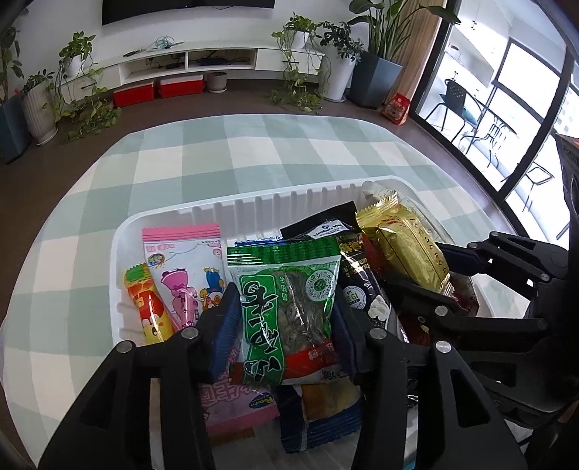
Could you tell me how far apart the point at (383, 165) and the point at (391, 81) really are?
211 cm.
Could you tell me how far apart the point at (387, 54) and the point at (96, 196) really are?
228 cm.
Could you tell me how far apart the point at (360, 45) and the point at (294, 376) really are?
219 cm.
